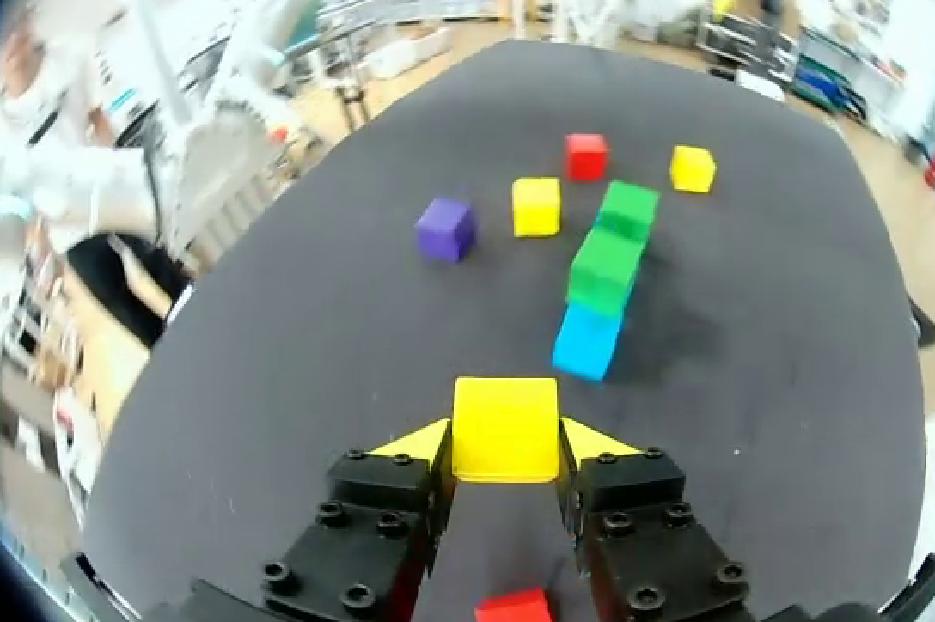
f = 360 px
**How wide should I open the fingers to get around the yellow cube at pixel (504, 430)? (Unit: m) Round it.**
approx. 0.03 meters

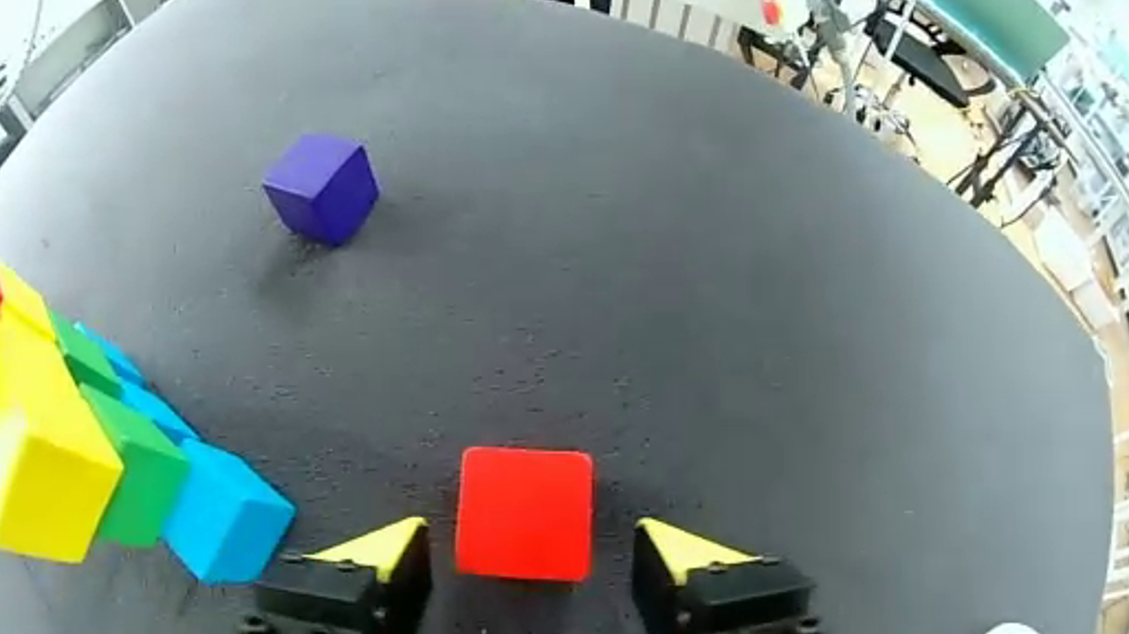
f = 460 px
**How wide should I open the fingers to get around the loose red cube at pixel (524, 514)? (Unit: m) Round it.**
approx. 0.03 meters

